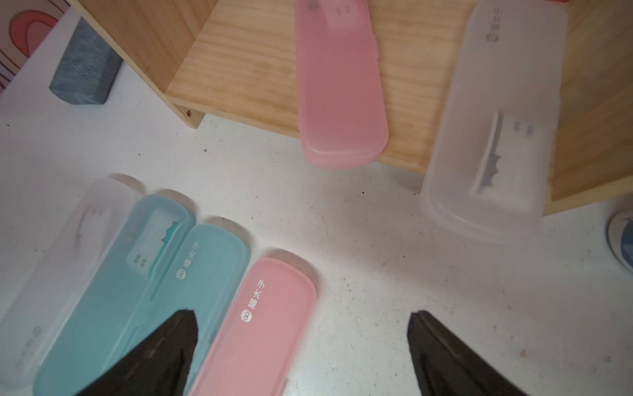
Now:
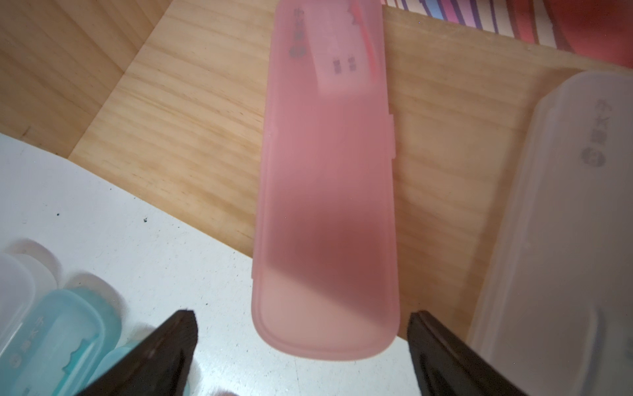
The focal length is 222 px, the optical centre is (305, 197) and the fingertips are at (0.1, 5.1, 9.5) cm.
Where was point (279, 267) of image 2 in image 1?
[315, 120]
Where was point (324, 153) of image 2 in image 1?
[336, 60]
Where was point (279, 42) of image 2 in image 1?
[301, 2]
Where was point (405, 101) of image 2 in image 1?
[383, 32]
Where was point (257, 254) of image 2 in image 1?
[301, 115]
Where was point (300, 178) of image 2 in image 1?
[322, 74]
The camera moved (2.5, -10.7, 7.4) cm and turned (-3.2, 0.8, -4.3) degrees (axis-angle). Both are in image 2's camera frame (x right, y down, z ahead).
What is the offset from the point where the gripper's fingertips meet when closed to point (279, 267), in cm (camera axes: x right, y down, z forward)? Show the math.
Match in image 1: (315, 120)
Lens distortion: small
Without the rotation = (315, 120) rotated by (3.2, -0.8, 4.3) degrees = (318, 107)
Parallax in y = 107 - 267 = -160 px
Pixels from centre = 107 - 197 = -90 px
Depth = (focal length * move down - pixels from centre * move ahead) / parallax = (222 * (-10.7) - (-90) * 7.4) / (-160) = (-2375.4 - (-666)) / (-160) = -1709.4 / (-160) = 10.7 cm
Right of the camera ≈ -1.3 cm
Down from the camera ≈ 3.1 cm
Offset = (right, down, depth) - fingertips = (-1.3, 3.1, 10.7) - (0.1, 5.1, 9.5) = (-1.4, -2.0, 1.2) cm
Between the fingers? no
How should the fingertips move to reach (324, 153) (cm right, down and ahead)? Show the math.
Match in image 1: (336, 60)
Lens distortion: small, but non-square pixels can throw off triangulation
Estimated depth ≈ 13.0 cm
Right of the camera ≈ 1.1 cm
Down from the camera ≈ -2.4 cm
Offset = (right, down, depth) - fingertips = (1.1, -2.4, 13.0) - (0.1, 5.1, 9.5) = (1.0, -7.5, 3.5) cm
Between the fingers? no
